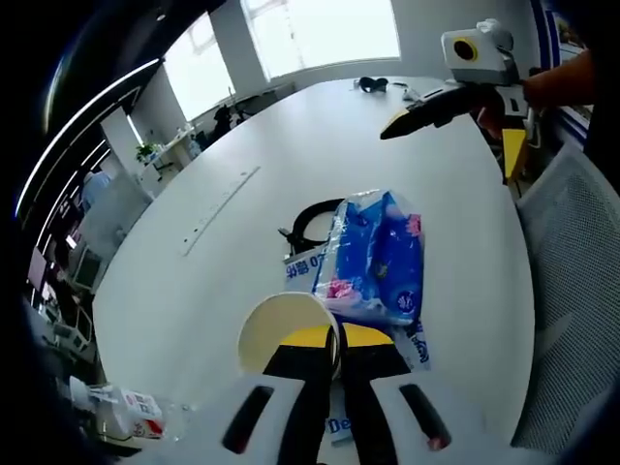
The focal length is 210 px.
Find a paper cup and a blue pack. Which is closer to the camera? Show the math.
Paper cup: at (285, 314), depth ≈ 12.1 cm
Blue pack: at (369, 278), depth ≈ 17.7 cm
Depths: 12.1 < 17.7
Closer to the camera: paper cup
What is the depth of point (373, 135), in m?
0.47
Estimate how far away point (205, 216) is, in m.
0.41
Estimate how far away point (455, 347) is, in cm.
15.5
